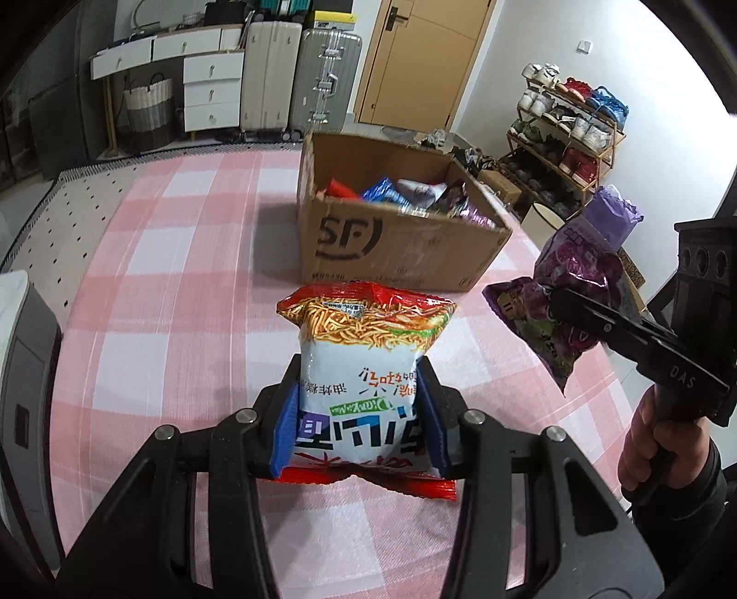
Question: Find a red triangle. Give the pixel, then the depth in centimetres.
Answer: The camera can't see the red triangle from here.

Question: Which one is farther, camera-wise: pixel (289, 244) or pixel (212, 288)?
Answer: Pixel (289, 244)

Question: Where in the image do you see any table, and how far from the camera (in centimetres)?
Answer: (184, 258), 29.9 cm

Question: Any cardboard box in view? (yes/no)
Answer: Yes

Question: Is there a noodle packet in view? (yes/no)
Answer: Yes

